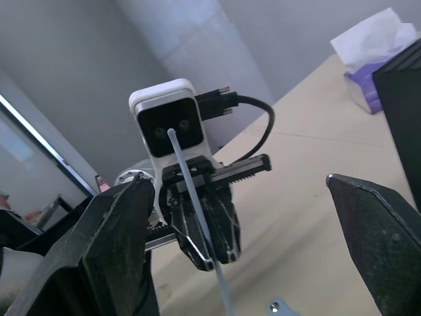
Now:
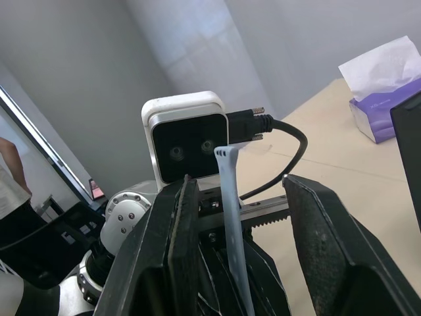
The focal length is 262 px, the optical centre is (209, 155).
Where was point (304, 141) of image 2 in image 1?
moved
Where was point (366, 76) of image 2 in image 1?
[358, 48]
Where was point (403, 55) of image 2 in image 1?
[394, 24]
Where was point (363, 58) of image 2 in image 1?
[354, 30]
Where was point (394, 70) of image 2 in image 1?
[385, 40]
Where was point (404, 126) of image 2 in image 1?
[386, 88]
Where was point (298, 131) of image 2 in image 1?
moved
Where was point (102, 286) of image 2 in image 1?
hidden
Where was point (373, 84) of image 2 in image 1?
[366, 55]
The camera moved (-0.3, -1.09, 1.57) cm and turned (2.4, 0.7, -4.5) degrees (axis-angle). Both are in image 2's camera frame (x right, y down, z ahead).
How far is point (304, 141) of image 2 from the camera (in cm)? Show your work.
In image 1: it moved, so can't triangulate
Depth by eye ≈ 18.9 cm
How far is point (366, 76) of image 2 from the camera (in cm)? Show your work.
In image 1: (358, 48)
Lens distortion: small
Corrected for the turn = (358, 48) rotated by (-2.4, -0.7, 4.5) degrees = (359, 73)
Disparity in x = 359 − 366 = -7 px, too small to triangulate
Depth by eye ≈ 44.0 cm
